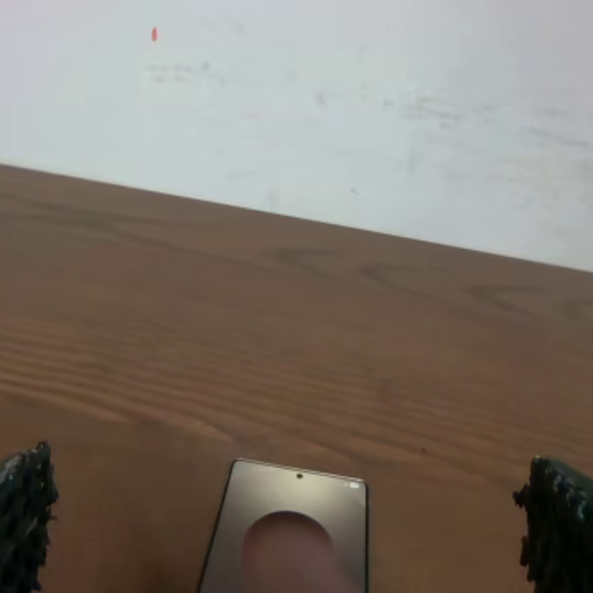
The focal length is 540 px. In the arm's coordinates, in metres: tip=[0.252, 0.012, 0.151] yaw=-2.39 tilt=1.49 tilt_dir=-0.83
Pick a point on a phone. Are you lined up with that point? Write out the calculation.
Phone: pixel (292, 526)
Spot straight below the gripper: below the picture
Error right in the picture: about 0.024 m
Error up in the picture: about 0.114 m
Picture right, in the arm's axes = (cos(yaw), sin(yaw)) = (cos(-2.39), sin(-2.39)) = (-0.731, -0.683)
Picture up, in the arm's axes = (-sin(yaw), cos(yaw)) = (0.683, -0.731)
Move = error right * picture right + error up * picture up = 0.024 * (-0.731, -0.683) + 0.114 * (0.683, -0.731) = (0.060, -0.100) m
Target = tip + move = (0.252, 0.012) + (0.060, -0.100) = (0.312, -0.088) m
Distance to move = sqrt(0.060^2 + (-0.100)^2) = 0.117 m
Lined up (within 0.02 m)? 0.117 >= 0.02, so no
